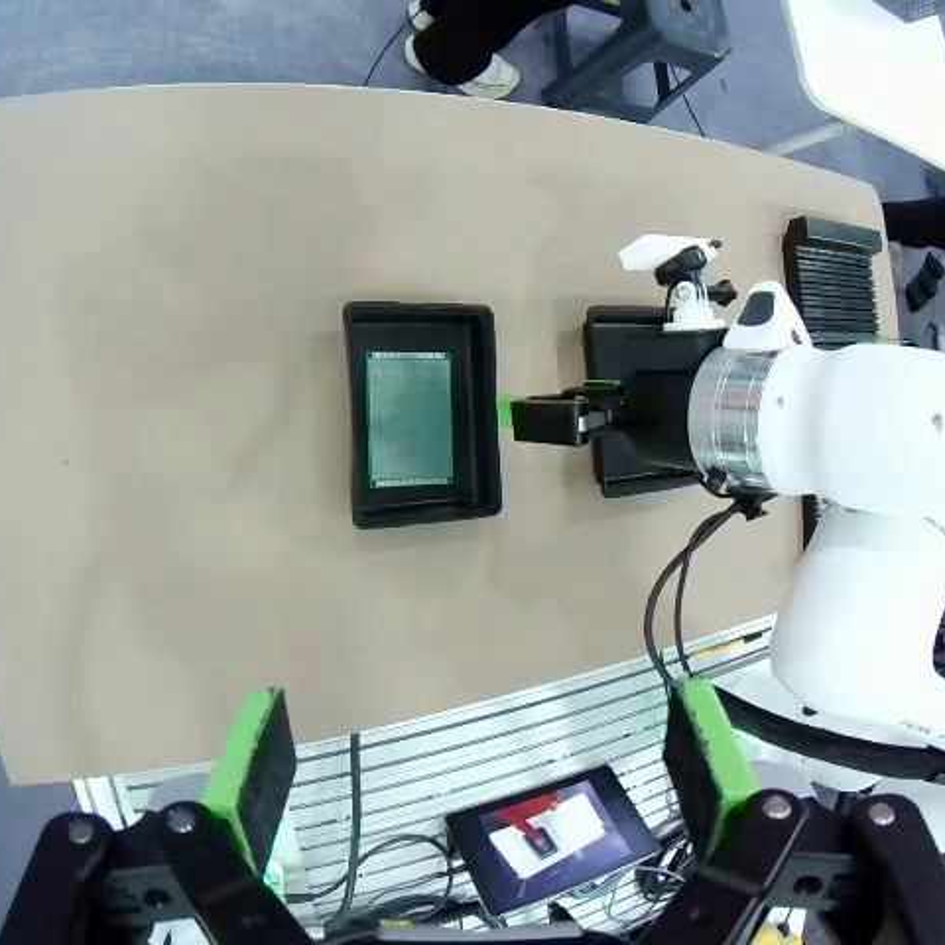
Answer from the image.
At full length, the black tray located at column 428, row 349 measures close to 191 millimeters.
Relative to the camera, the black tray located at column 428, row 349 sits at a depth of 633 millimeters.
